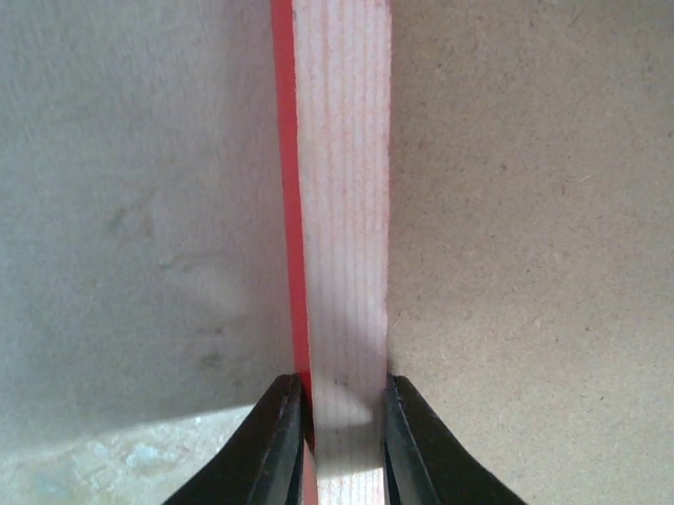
Measured from the camera, the spot at pixel 101,55 is 2.7 inches away.
The distance between the lens and the spot at pixel 117,383 is 3.4 inches.
The spot at pixel 334,303 sits 2.9 inches from the camera.
In the real scene, the spot at pixel 334,303 and the spot at pixel 73,316 are separated by 2.1 inches, point to point.
In the real scene, the spot at pixel 402,387 and the spot at pixel 101,55 are separated by 3.2 inches, point to point.
Seen from the camera, the spot at pixel 54,295 lies at a depth of 3.1 inches.
